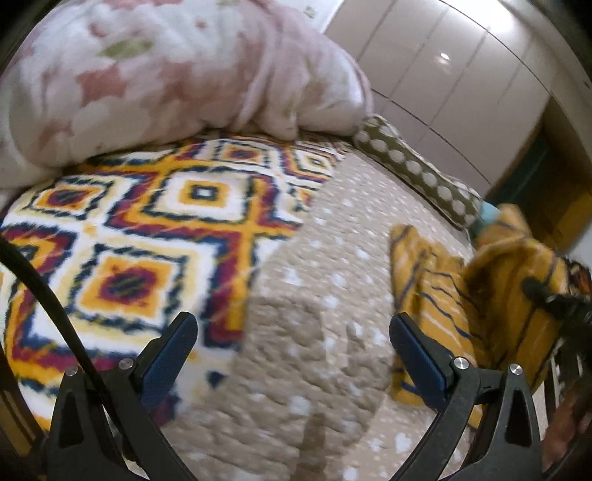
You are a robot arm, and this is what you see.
Of the dotted bolster near (414, 174) and the sweater near (444, 296), the one nearer the lens is the sweater.
Of the surface at (381, 151) and the quilt near (333, 296), the one with the larger depth is the surface at (381, 151).
Taking the surface at (148, 191) as the reference, the surface at (286, 207) is farther away by 6.2 centimetres.
The estimated depth of the pink floral duvet near (148, 81) from the camera is 14.3 centimetres.
The camera sees the surface at (118, 299) at a depth of 11.1 centimetres.
